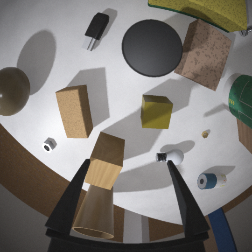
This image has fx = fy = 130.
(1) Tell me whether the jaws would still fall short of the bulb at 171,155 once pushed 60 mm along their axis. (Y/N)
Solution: N
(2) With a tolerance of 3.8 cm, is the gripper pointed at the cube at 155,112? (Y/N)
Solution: N
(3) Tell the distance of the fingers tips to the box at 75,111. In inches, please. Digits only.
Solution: 3.2
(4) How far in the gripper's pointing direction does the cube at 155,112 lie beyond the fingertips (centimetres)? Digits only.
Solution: 2.2
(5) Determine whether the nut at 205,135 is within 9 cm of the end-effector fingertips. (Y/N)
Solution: N
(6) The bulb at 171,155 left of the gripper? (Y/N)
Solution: N
